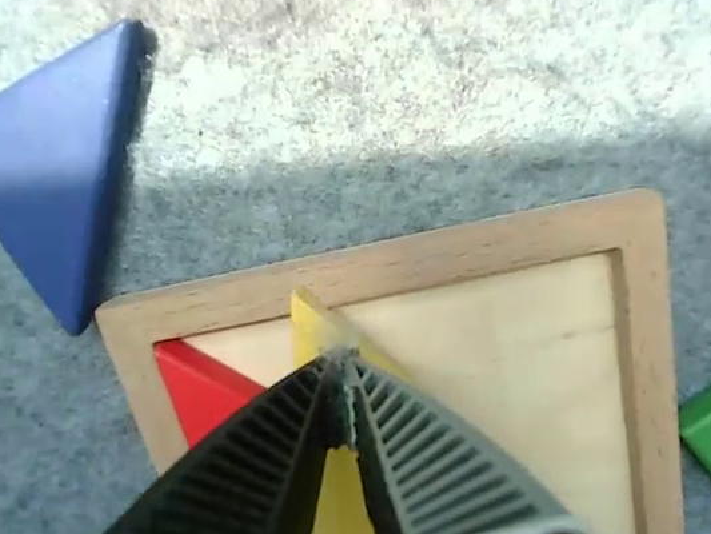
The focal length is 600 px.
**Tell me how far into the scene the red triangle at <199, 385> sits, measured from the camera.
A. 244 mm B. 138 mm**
B. 138 mm

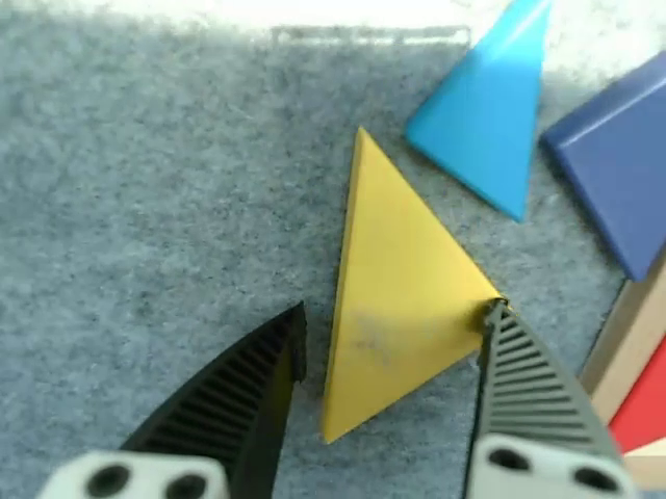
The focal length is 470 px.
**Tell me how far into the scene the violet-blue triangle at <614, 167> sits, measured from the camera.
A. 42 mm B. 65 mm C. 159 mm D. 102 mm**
D. 102 mm

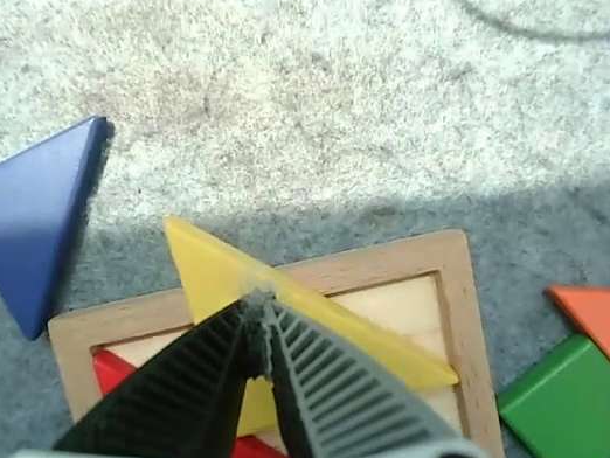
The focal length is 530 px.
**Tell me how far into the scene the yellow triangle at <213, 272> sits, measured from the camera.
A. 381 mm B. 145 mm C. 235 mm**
B. 145 mm

